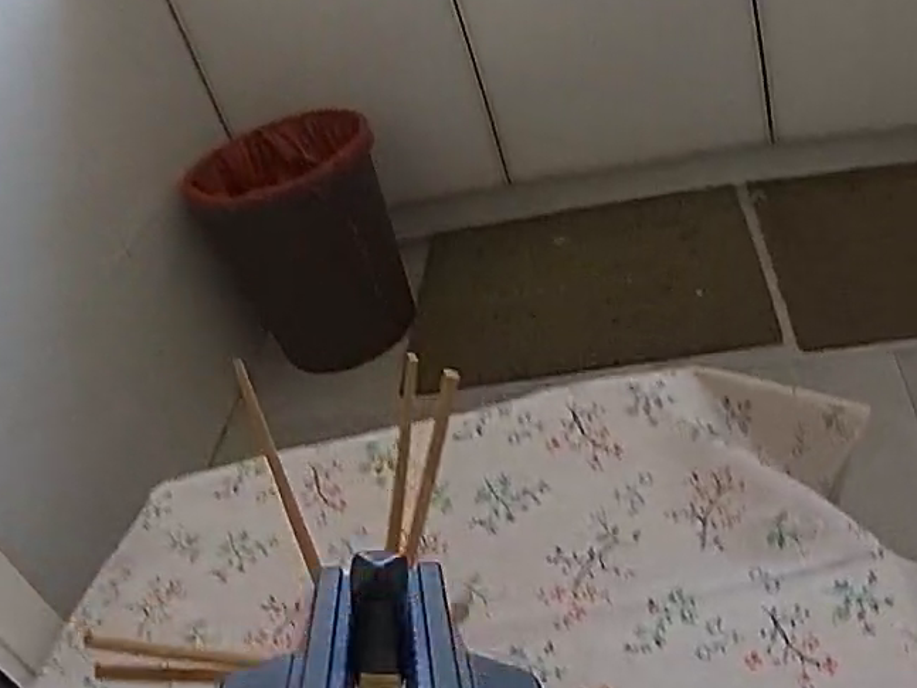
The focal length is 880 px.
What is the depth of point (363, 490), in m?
0.65
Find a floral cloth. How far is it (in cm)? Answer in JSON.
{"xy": [644, 536], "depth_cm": 53.9}
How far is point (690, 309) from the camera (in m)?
1.08
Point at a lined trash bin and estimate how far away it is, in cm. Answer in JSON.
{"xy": [289, 203], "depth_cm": 104.3}
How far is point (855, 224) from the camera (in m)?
1.10
